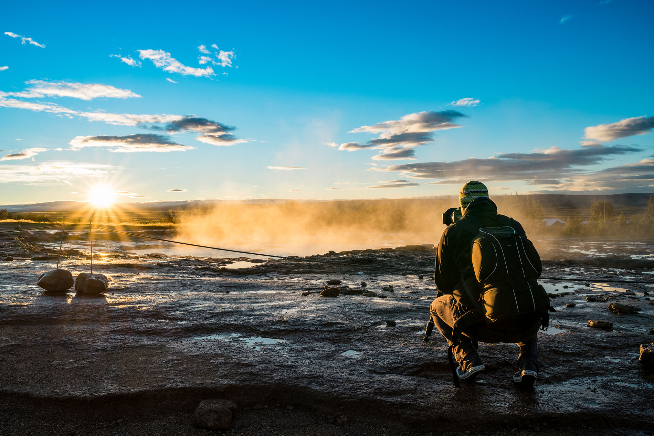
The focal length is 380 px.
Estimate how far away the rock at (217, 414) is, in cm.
288.1
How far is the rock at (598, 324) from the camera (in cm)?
553.1
